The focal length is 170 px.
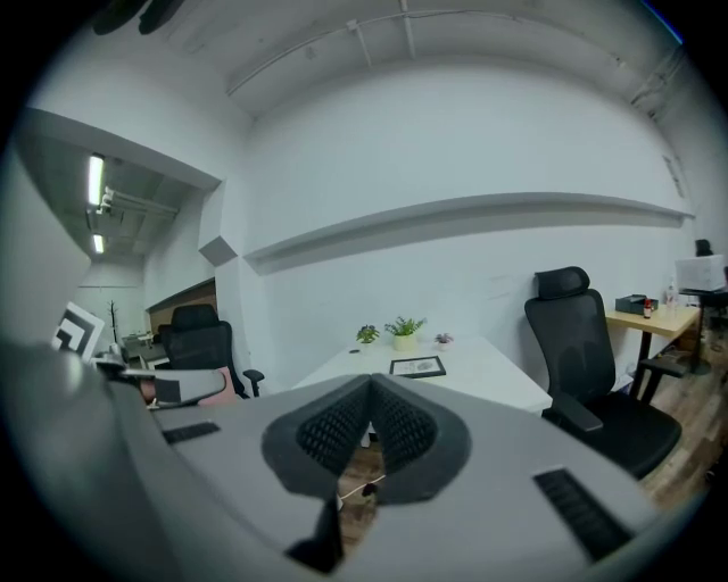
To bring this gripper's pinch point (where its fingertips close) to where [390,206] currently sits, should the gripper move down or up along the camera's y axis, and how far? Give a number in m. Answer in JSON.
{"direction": "up", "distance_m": 0.478}

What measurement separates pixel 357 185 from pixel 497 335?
116.2cm

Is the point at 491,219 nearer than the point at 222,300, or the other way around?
the point at 491,219

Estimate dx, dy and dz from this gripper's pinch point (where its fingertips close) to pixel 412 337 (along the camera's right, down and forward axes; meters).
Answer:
(0.242, 0.198, 0.750)

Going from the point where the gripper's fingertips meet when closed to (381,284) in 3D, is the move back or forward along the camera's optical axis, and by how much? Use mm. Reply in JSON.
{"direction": "forward", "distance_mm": 901}

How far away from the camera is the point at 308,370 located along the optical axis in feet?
3.787

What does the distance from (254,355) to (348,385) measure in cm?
139.7

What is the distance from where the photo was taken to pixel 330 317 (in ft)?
3.620

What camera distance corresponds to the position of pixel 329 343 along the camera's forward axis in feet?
3.626

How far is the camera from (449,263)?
0.899 m

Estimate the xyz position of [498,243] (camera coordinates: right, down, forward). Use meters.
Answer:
(0.746, -0.255, 0.817)

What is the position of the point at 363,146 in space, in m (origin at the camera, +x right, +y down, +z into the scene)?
(-0.022, -0.882, 0.879)

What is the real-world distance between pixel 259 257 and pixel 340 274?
0.742 meters

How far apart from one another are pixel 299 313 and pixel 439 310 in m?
0.926

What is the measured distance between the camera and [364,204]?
34.18 inches

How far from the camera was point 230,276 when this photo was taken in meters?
1.155

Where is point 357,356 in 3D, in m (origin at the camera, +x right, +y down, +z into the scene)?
(-0.048, 0.356, 0.867)

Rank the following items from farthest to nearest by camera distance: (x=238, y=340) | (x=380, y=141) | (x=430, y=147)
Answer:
(x=238, y=340) > (x=380, y=141) > (x=430, y=147)

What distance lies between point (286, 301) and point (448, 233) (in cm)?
118.7

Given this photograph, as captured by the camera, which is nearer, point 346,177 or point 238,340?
point 346,177

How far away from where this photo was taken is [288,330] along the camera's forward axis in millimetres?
1204

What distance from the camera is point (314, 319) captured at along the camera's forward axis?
113.8cm

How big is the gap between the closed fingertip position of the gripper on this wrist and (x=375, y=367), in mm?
656

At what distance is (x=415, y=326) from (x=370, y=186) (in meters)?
0.800

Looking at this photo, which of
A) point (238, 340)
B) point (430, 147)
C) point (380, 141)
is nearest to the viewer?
point (430, 147)

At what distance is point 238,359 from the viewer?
112.2cm
